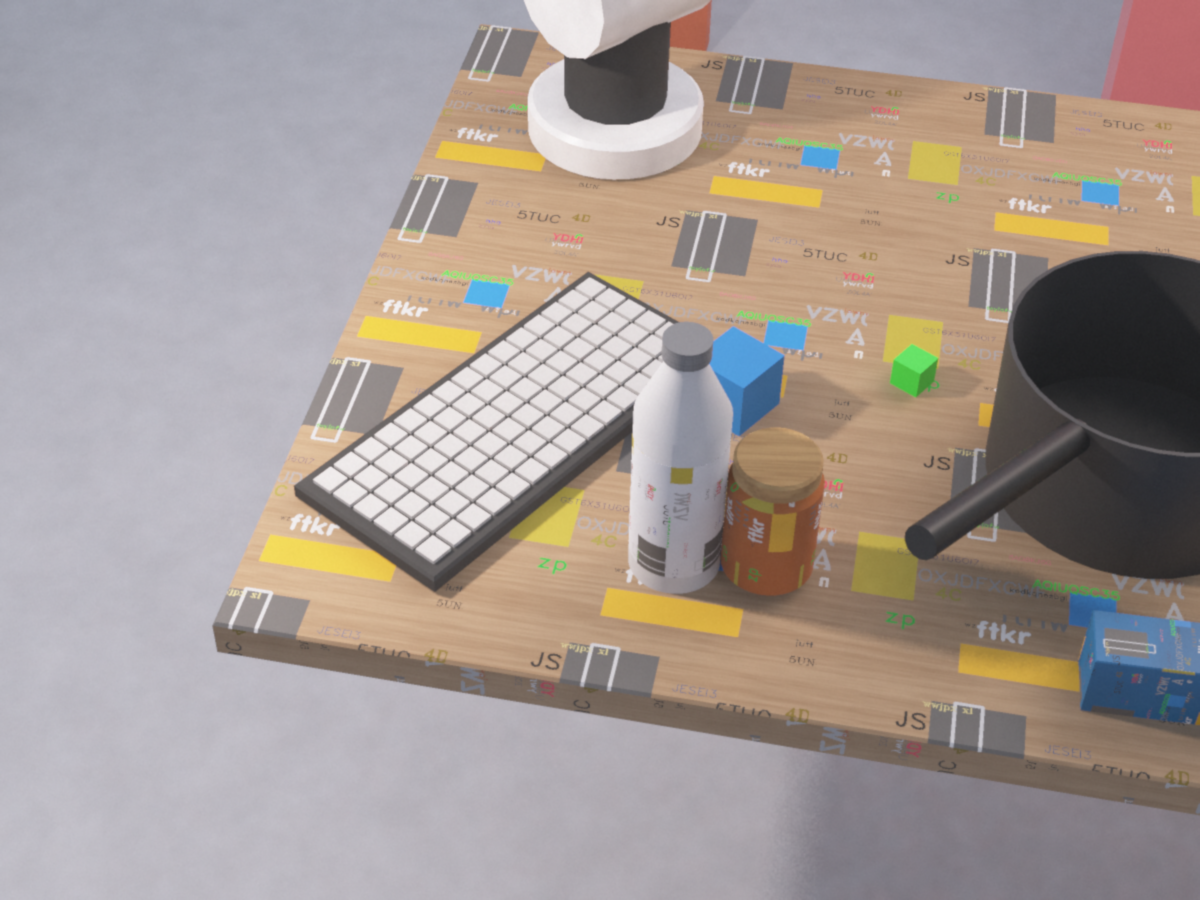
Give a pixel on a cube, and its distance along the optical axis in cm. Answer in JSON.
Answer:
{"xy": [913, 370], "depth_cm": 136.1}

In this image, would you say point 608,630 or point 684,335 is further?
point 608,630

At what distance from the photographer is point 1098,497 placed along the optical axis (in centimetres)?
121.7

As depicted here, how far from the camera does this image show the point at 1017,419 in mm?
1244

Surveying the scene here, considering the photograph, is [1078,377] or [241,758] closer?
[1078,377]

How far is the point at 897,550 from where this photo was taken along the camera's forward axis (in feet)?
4.163

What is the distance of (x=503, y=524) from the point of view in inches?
49.72

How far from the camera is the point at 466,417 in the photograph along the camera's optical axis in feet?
4.373

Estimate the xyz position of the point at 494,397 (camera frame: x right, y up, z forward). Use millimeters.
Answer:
(-74, 37, 1345)

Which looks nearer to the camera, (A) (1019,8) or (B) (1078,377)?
(B) (1078,377)

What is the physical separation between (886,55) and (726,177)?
1.367 metres

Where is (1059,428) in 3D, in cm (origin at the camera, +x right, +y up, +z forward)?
(28.3, 1.3, 118.7)

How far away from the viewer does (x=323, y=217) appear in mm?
2542

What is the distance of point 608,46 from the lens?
1.480 metres

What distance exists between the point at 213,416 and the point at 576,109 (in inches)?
34.17

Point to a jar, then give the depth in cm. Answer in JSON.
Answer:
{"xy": [772, 511], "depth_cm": 117.9}

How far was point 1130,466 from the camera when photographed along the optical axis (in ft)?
3.897

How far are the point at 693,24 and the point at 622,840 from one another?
136.4 cm

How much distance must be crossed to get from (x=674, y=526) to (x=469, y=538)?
0.143m
